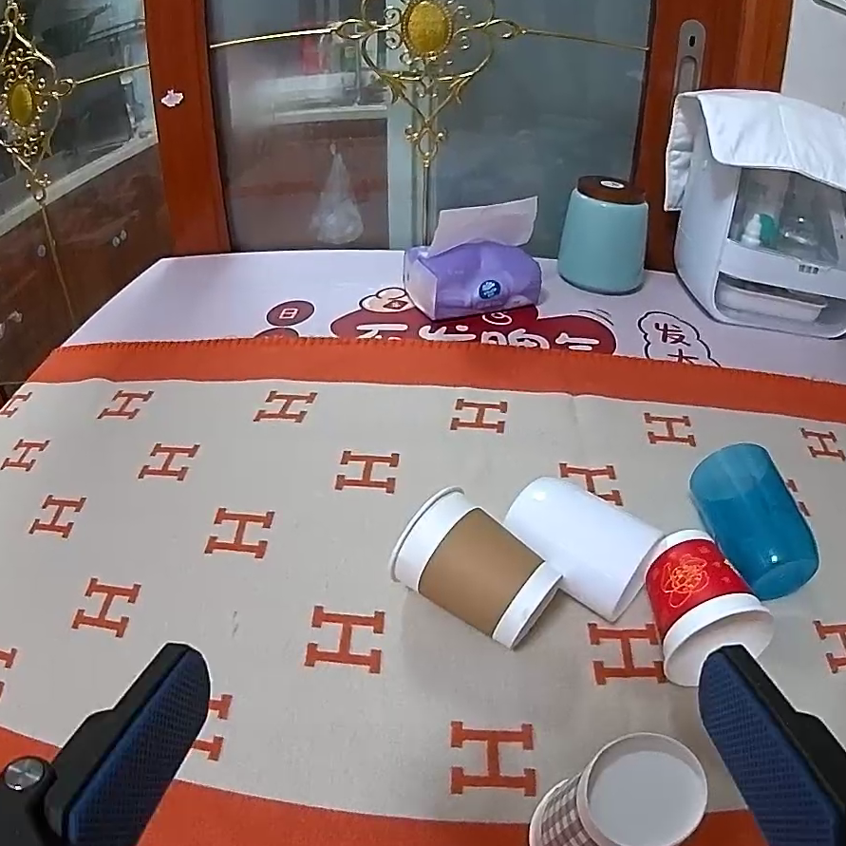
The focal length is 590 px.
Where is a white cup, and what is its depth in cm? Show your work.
Location: (583, 544)
Edges: (512, 504), (643, 580)
Span in the image = sqrt((643 - 512)^2 + (580 - 504)^2) = 151 px
Physical span: about 9.4 cm
Distance from the camera = focal length * physical span / span in the image = 590 * 9.4 / 151 = 36.7 cm
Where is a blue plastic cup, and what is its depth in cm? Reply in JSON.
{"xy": [753, 521], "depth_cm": 35.2}
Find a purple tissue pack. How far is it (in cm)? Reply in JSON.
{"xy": [473, 274], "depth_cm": 60.9}
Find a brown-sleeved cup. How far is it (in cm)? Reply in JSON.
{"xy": [473, 568], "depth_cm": 31.7}
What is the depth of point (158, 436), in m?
0.475
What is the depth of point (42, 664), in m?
0.308
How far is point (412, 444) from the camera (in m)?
0.473
